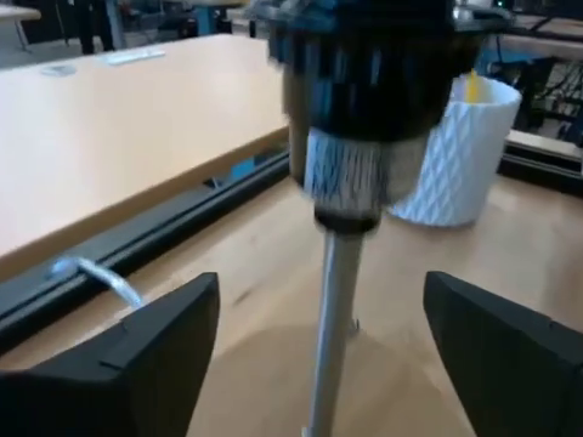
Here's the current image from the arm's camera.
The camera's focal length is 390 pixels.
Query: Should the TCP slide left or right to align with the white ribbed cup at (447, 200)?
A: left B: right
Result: B
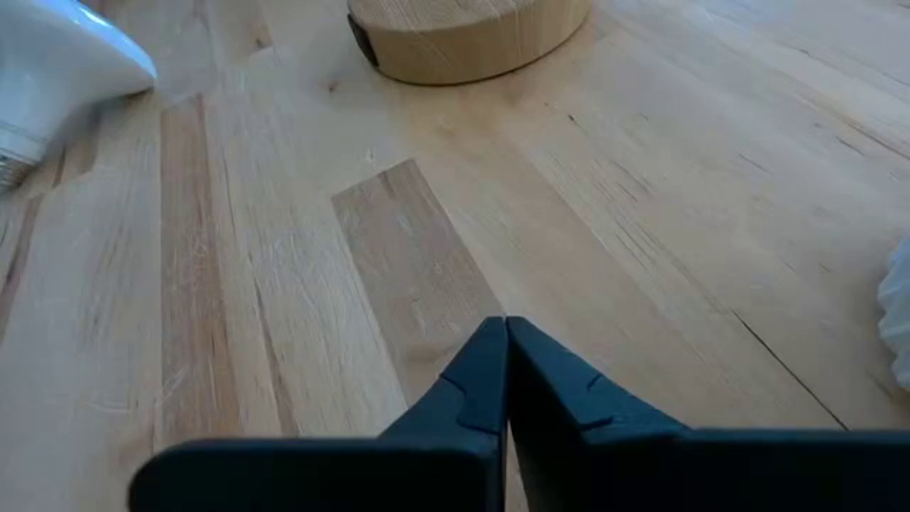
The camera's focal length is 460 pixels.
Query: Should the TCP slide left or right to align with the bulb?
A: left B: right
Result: A
